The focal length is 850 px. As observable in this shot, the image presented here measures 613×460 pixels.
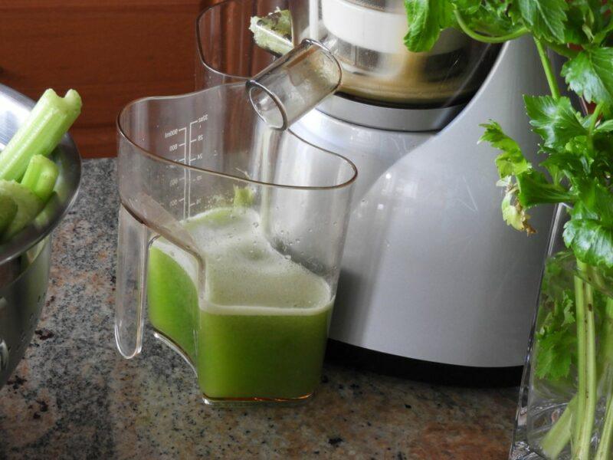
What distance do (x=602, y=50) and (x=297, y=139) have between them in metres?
0.26

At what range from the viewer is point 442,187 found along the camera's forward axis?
59 cm

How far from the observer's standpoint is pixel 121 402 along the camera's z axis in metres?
0.62

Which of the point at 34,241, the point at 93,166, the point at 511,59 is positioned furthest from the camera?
the point at 93,166

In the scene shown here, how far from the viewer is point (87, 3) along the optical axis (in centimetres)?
160

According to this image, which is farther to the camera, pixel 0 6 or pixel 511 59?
pixel 0 6

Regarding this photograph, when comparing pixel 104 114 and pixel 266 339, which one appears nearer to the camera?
pixel 266 339

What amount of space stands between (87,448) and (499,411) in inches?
12.1

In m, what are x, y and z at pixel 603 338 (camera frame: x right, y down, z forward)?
(0.17, 0.06, 0.48)

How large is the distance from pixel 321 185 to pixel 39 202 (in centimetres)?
19

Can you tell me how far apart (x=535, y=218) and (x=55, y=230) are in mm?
452

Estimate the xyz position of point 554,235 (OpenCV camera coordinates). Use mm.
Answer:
(147, 3, 505)

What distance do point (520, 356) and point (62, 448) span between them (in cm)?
34

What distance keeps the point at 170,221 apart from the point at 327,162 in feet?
0.38

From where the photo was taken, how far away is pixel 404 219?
0.60 meters

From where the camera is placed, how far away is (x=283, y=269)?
588 mm

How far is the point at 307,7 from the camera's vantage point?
2.01 feet

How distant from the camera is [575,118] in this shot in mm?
430

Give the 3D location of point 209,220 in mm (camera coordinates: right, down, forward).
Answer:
(-68, -7, 598)

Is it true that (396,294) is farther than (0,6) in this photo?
No

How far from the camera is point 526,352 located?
1.98ft

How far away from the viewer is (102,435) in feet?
1.94

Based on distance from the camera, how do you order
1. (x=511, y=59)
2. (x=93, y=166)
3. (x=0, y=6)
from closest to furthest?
1. (x=511, y=59)
2. (x=93, y=166)
3. (x=0, y=6)
